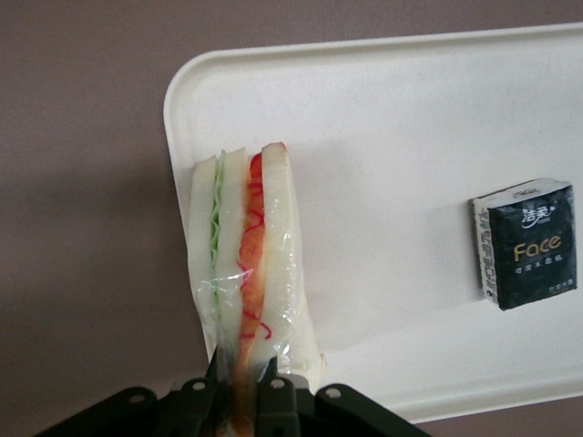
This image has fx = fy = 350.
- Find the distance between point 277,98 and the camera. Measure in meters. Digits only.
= 0.207
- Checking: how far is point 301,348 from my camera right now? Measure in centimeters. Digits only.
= 14.9
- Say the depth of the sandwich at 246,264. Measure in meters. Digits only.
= 0.130
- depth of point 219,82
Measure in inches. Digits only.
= 7.9
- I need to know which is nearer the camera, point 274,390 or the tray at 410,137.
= point 274,390
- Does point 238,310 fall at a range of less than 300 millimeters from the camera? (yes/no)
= Yes
